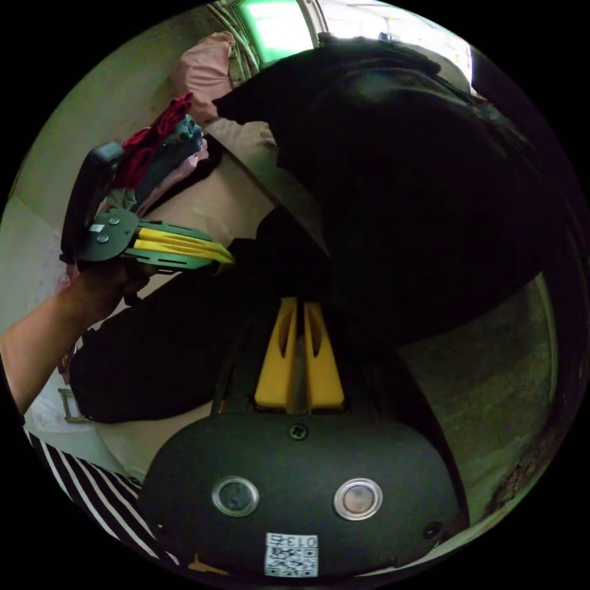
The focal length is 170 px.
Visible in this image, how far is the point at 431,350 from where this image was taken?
0.12 metres

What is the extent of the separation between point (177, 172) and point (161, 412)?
57.1 cm

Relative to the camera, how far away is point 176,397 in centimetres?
18.7

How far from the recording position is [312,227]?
0.17 m

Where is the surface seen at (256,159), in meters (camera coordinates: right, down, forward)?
(-0.070, -0.243, 0.234)

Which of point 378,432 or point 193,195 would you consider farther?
point 193,195

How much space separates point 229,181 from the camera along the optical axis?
0.32 metres

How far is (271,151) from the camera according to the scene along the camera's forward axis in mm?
236

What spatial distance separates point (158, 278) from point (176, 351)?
0.519 feet

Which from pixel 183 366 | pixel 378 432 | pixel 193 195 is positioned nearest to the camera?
pixel 378 432

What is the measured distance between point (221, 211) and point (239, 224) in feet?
0.23

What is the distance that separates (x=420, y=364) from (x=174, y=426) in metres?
0.34

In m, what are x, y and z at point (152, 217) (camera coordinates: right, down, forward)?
(-0.418, -0.239, 0.354)

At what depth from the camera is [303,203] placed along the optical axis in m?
0.18

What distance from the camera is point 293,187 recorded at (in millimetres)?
189

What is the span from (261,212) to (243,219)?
0.03 metres

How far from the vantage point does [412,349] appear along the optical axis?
12.2 cm

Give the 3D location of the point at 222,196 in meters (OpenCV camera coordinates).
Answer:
(-0.157, -0.215, 0.301)

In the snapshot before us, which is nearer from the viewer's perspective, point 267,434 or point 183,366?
point 267,434

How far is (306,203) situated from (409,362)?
0.19 metres

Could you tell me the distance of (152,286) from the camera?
0.858ft

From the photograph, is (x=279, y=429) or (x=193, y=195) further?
(x=193, y=195)

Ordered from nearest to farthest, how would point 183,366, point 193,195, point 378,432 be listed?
point 378,432 → point 183,366 → point 193,195
